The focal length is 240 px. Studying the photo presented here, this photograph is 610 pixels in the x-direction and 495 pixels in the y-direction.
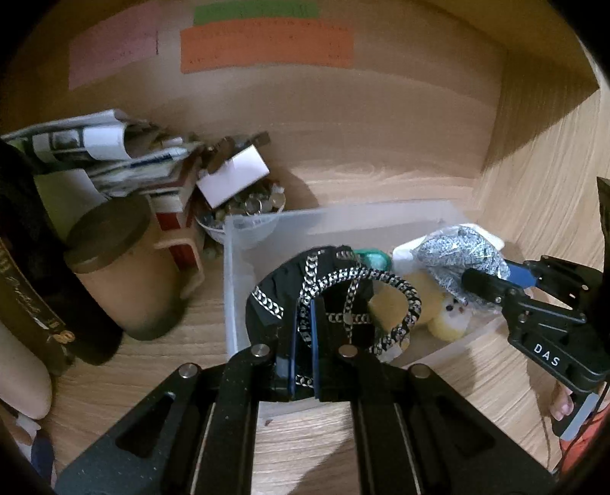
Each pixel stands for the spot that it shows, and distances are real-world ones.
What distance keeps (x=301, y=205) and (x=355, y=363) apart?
291 mm

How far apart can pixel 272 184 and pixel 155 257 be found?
16.6cm

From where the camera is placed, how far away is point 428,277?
0.612 feet

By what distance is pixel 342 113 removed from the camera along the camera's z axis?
26.7 cm

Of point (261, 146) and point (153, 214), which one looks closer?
point (153, 214)

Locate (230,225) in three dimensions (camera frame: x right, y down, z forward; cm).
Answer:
(-6.3, -1.9, 18.8)

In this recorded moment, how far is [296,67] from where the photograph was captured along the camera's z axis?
0.216 metres

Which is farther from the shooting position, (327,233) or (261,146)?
(261,146)

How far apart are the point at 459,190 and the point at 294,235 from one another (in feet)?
1.240

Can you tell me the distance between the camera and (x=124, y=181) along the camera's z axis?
0.144 m

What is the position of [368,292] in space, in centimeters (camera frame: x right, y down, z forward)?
(4.7, 3.4, 17.3)

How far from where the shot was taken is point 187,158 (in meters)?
0.199

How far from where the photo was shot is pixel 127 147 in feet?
0.457

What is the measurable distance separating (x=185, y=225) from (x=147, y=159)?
0.081m

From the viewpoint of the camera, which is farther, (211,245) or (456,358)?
(211,245)

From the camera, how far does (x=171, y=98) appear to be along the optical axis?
0.661ft

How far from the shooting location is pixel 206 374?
0.224 ft

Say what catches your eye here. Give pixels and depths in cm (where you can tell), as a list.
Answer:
- brown lidded cup (126,267): 12.7 cm
- clear plastic bin (229,274)
- yellow plush toy (435,310): 17.6 cm
